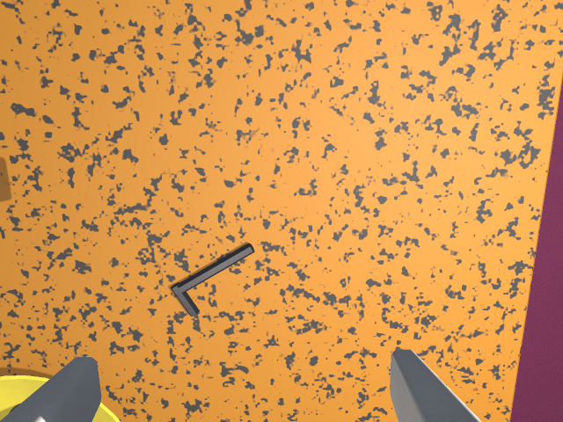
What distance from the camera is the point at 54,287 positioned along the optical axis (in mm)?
415

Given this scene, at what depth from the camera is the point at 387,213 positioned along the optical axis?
1.330 feet

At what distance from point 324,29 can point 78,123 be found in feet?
0.611

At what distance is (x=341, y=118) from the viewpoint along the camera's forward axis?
1.266 feet

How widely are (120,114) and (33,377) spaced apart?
0.691ft

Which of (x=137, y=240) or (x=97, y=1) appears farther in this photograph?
(x=137, y=240)

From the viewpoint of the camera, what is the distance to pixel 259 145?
1.278 feet

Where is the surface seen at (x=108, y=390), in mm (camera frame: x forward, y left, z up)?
(440, 142, -148)

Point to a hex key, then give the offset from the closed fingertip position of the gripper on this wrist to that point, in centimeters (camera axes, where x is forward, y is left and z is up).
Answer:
(207,274), offset (26.6, 4.7, -0.5)

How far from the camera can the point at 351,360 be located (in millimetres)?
438

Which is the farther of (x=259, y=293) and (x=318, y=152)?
(x=259, y=293)

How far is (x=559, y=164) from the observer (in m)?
1.153

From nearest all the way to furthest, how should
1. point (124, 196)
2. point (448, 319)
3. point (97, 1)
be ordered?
1. point (97, 1)
2. point (124, 196)
3. point (448, 319)

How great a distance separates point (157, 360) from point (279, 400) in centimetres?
10.6

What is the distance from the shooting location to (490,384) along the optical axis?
44.7 cm

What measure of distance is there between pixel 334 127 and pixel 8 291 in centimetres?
28.1

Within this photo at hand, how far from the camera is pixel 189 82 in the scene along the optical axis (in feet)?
1.235

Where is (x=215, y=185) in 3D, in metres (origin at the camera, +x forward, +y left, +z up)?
(0.396, 0.049, 0.019)
